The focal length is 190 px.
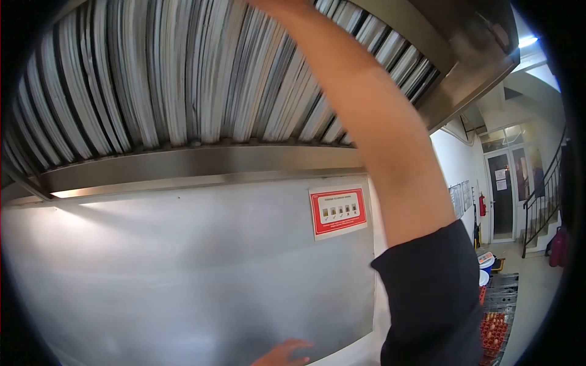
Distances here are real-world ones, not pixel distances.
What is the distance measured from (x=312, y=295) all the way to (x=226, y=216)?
556 mm

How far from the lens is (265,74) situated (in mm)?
388

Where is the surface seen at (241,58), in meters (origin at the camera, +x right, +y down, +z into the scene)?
(-0.101, -0.283, 0.336)

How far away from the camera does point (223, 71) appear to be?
350 mm

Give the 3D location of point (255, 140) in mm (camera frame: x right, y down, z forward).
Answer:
(-104, -150, 600)

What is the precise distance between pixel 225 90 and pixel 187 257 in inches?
22.91

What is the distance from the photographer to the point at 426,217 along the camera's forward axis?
0.109m

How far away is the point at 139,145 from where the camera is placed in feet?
1.380

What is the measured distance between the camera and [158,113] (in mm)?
366

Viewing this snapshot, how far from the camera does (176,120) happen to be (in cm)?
39.0

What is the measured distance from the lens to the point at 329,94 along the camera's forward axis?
6.54 inches

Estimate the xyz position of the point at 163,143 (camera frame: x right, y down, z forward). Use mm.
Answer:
(-352, -122, 440)

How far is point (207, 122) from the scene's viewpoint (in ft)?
1.465

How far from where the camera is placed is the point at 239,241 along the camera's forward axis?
658mm
